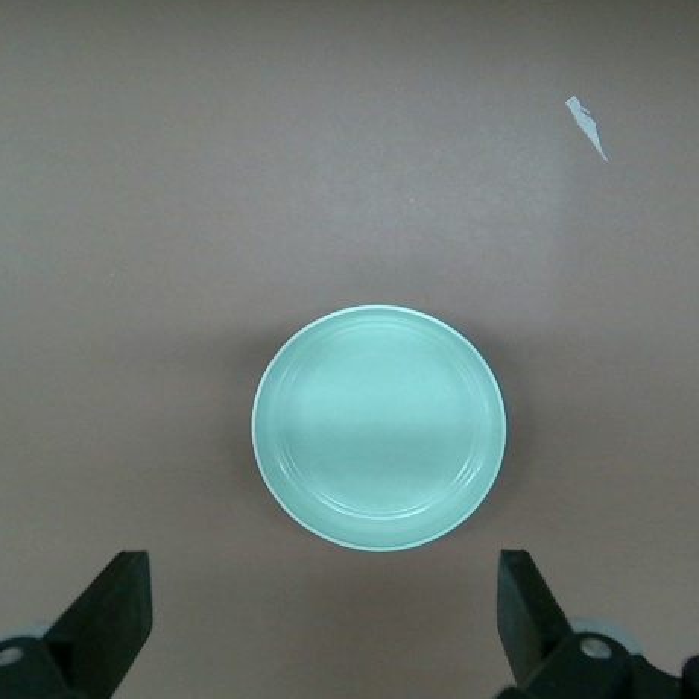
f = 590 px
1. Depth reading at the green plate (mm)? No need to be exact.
483
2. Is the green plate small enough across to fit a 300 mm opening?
yes
